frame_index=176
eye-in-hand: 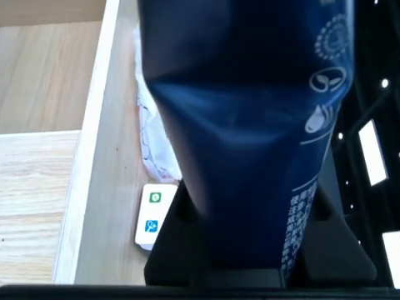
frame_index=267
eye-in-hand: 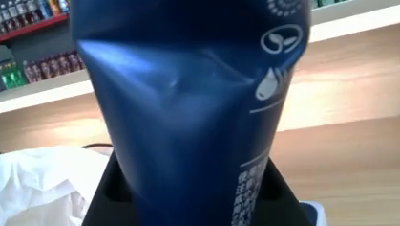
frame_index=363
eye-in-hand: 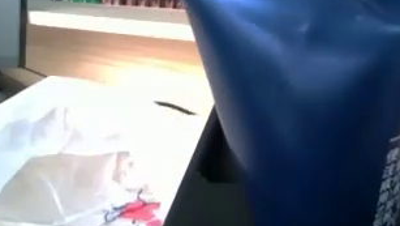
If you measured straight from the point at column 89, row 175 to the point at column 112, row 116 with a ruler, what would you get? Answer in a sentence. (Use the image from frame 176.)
A string stretched from the point at column 89, row 175 to the point at column 112, row 116 would measure 0.091m.

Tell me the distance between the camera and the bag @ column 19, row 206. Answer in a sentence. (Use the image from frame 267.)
The bag @ column 19, row 206 has a depth from the camera of 0.429m.

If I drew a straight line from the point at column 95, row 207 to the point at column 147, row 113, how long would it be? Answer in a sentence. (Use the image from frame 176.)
Going straight from the point at column 95, row 207 to the point at column 147, row 113 covers 0.164m.

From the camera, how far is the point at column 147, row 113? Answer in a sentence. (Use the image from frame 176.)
The depth at the point at column 147, row 113 is 0.420m.

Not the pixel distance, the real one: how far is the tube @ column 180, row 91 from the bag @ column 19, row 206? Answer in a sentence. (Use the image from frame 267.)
A straight line from the tube @ column 180, row 91 to the bag @ column 19, row 206 would be 0.481m long.

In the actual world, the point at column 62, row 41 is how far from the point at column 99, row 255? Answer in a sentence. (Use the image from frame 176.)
The distance from the point at column 62, row 41 to the point at column 99, row 255 is 1.021m.

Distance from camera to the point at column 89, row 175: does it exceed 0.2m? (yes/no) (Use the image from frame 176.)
Yes.

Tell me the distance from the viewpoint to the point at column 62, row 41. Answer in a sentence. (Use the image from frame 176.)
Relative to the camera, the point at column 62, row 41 sits at a depth of 1.084m.

